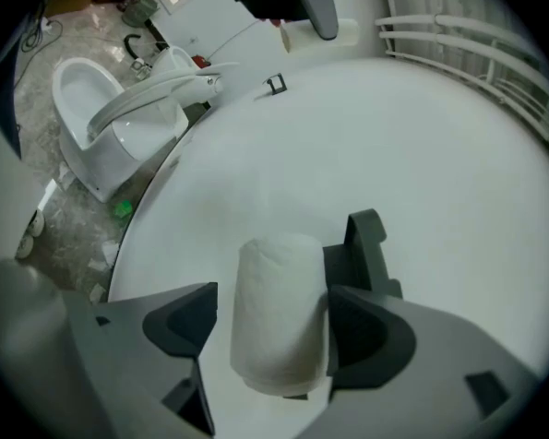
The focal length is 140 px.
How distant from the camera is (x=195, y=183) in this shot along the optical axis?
17.59 inches

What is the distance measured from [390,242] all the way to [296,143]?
1.019 feet

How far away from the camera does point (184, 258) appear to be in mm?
288

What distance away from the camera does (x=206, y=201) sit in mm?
360

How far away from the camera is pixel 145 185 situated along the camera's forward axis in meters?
0.76

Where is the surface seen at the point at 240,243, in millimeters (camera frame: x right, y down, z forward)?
(-63, 45, 251)

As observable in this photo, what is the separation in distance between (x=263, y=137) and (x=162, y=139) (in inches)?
15.92

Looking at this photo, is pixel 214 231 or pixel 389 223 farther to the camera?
pixel 214 231

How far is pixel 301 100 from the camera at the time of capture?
1.656 feet

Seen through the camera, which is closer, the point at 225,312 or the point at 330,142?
the point at 225,312

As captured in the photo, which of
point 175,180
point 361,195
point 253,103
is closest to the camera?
point 361,195

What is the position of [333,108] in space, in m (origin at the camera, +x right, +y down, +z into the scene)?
(0.202, -0.375, 0.376)

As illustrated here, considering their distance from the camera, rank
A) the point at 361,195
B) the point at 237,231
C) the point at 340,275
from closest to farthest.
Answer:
the point at 340,275 < the point at 361,195 < the point at 237,231

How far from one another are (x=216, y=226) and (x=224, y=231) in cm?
3.4

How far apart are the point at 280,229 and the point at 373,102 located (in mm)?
527

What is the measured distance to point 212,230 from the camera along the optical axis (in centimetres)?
29.6

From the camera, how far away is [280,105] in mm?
542

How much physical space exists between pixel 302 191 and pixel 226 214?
0.17m

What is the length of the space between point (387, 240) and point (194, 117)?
1.93m

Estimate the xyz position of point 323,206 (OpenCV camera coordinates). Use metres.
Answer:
(0.082, -0.022, 0.226)

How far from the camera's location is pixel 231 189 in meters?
0.34

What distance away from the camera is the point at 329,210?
218 millimetres

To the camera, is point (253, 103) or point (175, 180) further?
point (253, 103)
